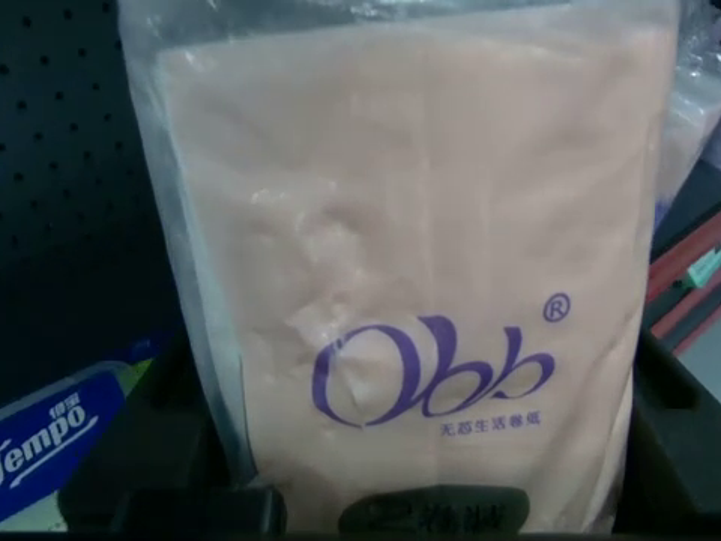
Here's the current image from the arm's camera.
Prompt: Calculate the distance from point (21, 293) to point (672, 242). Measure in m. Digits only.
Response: 0.627

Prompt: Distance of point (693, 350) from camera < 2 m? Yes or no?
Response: Yes.

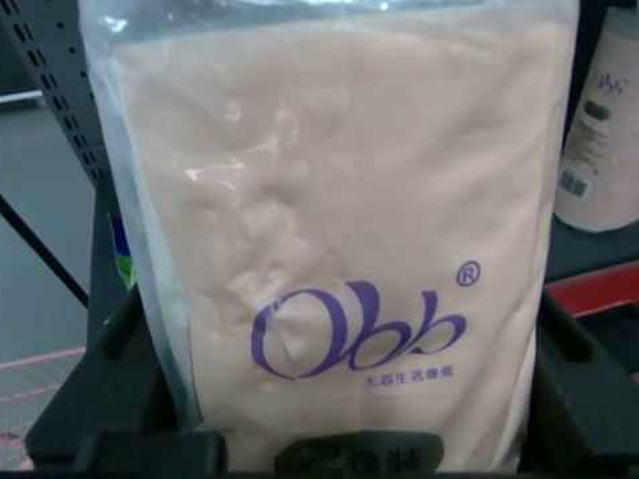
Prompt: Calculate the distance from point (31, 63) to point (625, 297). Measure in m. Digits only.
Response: 0.657

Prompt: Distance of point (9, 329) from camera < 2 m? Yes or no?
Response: Yes.

